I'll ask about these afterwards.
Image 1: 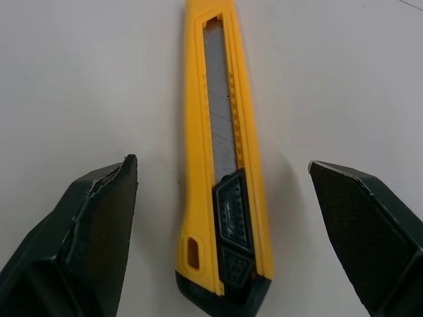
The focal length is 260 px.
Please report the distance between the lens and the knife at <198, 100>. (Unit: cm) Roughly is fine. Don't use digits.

eleven centimetres

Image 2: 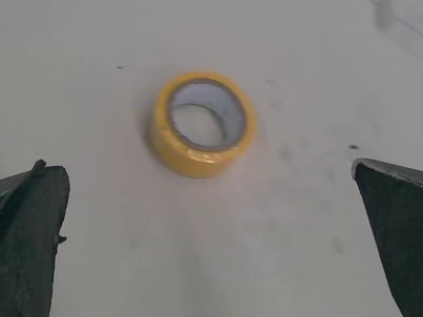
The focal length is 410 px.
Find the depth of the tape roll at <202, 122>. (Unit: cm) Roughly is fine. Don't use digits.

eighteen centimetres

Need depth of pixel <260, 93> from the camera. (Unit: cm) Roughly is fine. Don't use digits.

twenty centimetres

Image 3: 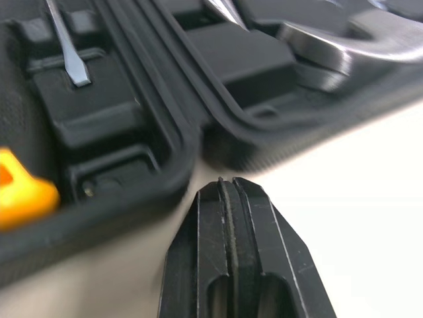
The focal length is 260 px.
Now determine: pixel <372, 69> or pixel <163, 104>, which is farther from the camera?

pixel <372, 69>

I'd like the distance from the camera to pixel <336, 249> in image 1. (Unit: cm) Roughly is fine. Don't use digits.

eight centimetres

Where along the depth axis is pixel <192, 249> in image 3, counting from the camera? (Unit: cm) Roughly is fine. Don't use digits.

six centimetres

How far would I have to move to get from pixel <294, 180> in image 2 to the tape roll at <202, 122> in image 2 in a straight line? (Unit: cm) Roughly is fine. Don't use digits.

five centimetres

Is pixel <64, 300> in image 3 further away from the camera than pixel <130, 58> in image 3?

no

